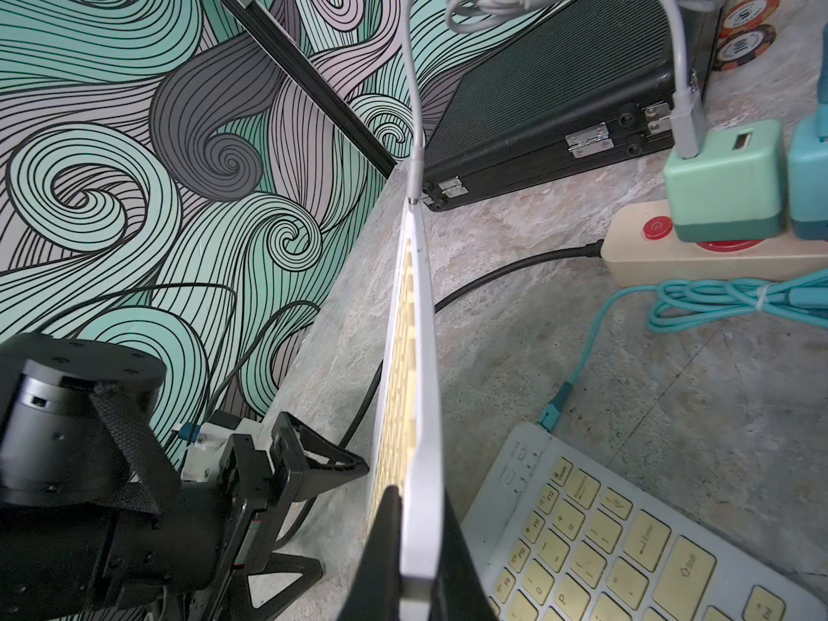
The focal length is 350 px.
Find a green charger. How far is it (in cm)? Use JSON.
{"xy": [727, 186], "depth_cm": 16.1}
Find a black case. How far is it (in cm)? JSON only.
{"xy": [586, 70], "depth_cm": 30.3}
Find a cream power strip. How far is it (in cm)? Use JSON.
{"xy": [645, 253], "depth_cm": 21.9}
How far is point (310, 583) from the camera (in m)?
0.281
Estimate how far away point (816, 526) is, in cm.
13.9
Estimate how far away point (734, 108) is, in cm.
26.2
